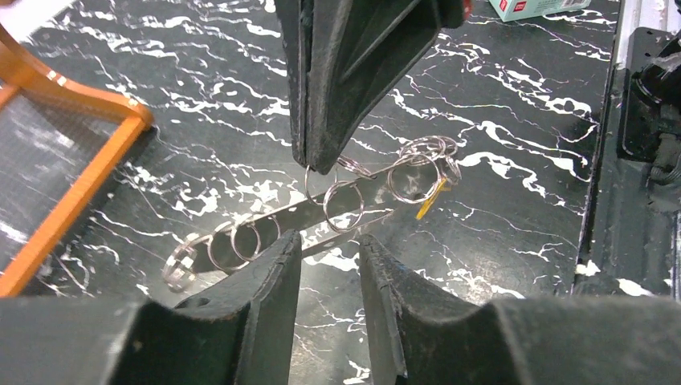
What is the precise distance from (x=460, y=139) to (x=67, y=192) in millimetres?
377

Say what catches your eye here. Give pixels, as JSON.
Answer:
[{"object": "yellow key", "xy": [429, 201]}, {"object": "keyring", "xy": [353, 210]}]

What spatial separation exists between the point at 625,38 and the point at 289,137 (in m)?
0.42

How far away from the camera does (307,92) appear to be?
0.421ft

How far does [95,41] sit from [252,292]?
529mm

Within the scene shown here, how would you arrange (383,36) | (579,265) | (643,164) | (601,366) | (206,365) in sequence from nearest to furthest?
(601,366)
(206,365)
(383,36)
(579,265)
(643,164)

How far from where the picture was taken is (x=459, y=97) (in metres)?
0.38

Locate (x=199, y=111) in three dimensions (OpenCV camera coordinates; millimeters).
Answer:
(-150, -95, 386)

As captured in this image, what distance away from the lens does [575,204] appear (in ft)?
1.02

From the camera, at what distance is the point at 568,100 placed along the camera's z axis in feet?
1.21

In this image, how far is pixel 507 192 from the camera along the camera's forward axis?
32.0 centimetres

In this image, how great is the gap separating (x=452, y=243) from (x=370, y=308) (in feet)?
0.70

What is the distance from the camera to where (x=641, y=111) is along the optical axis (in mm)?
349

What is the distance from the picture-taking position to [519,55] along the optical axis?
0.41m

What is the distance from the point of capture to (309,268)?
294mm

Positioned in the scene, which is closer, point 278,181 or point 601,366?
point 601,366

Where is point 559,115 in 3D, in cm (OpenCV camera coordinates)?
(23.6, -8.5, 36.0)

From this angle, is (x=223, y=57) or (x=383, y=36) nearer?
(x=383, y=36)
